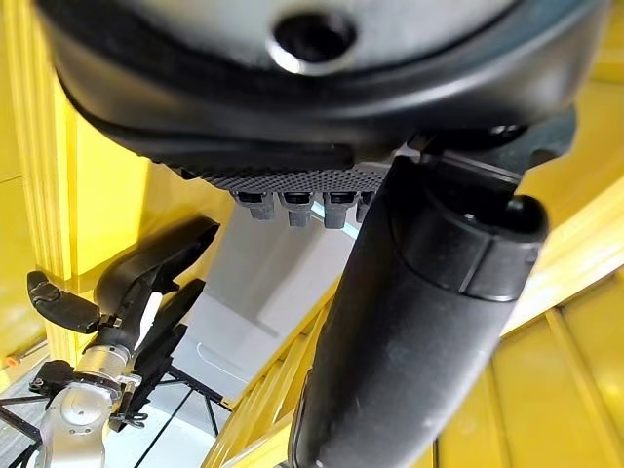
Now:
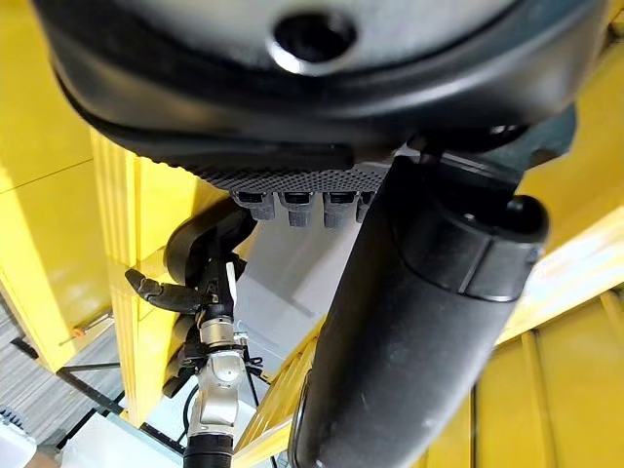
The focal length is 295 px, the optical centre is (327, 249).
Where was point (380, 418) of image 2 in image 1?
on the gripper
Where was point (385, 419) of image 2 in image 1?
on the gripper
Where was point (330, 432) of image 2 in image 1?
on the gripper
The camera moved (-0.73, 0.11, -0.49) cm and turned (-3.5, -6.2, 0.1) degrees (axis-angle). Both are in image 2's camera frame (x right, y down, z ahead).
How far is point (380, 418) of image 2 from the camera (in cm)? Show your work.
In image 1: it moves with the camera, so can't triangulate
Estimated depth: about 7.7 cm
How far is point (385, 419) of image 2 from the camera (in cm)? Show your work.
In image 1: it moves with the camera, so can't triangulate
Estimated depth: about 7.7 cm
